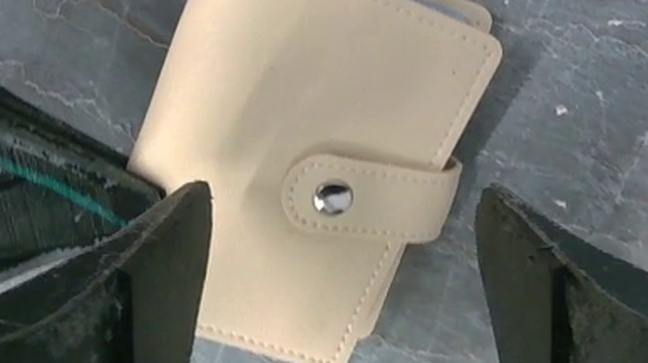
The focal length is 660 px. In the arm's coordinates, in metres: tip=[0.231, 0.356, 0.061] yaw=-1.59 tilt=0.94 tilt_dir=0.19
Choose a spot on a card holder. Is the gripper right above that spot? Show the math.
Card holder: pixel (322, 86)
Where the gripper would land: (359, 194)
Gap right in the picture ≈ -0.007 m
Gap up in the picture ≈ 0.027 m
Picture right, in the arm's axes = (cos(yaw), sin(yaw)) = (cos(-1.59), sin(-1.59)) = (-0.019, -1.000)
Picture up, in the arm's axes = (-sin(yaw), cos(yaw)) = (1.000, -0.019)
Move = gap right · picture right + gap up · picture up = -0.007 · (-0.019, -1.000) + 0.027 · (1.000, -0.019) = (0.027, 0.006) m
Goal = tip + move = (0.231, 0.356) + (0.027, 0.006) = (0.258, 0.362) m
Length of the move = √(0.027² + 0.006²) = 0.028 m
Lined up (within 0.02 m)? 0.028 ≥ 0.02, so no
